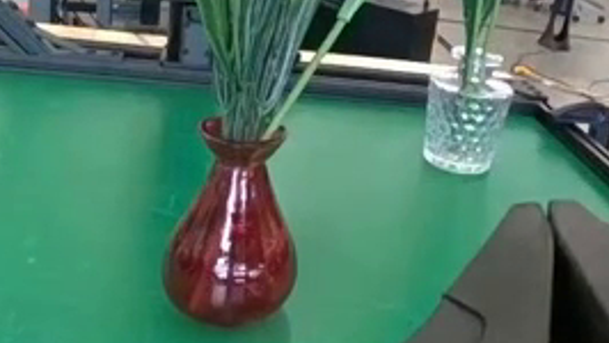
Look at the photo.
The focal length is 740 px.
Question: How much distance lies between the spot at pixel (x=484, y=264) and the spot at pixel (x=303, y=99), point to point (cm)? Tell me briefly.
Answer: I'd say 67cm.

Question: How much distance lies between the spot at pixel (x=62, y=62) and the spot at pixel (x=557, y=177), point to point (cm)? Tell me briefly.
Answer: I'd say 47cm.

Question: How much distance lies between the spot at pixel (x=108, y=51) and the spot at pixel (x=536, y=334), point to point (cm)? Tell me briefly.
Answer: I'd say 75cm.

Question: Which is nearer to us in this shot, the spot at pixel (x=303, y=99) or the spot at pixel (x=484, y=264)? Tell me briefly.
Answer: It looks like the spot at pixel (x=484, y=264) is nearer.

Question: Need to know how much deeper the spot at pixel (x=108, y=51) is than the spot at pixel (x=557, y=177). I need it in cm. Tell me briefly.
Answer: 13cm, approximately.

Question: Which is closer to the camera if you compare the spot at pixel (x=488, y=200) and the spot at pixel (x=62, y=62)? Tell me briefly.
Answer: the spot at pixel (x=488, y=200)

